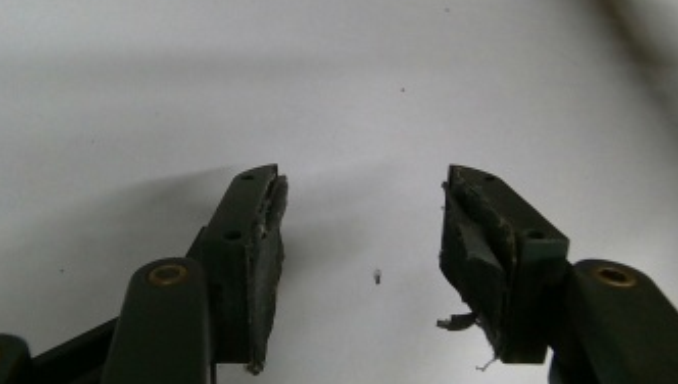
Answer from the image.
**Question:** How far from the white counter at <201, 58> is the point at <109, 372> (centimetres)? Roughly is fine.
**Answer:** 10 centimetres.

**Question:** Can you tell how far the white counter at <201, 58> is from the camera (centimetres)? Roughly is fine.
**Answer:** 13 centimetres.

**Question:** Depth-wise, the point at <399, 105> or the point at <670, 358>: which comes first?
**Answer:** The point at <670, 358>.

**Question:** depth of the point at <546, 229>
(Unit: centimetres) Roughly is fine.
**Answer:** 8 centimetres.

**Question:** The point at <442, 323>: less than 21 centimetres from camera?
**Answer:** Yes.

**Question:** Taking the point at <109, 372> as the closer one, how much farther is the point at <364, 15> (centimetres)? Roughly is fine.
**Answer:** 13 centimetres.

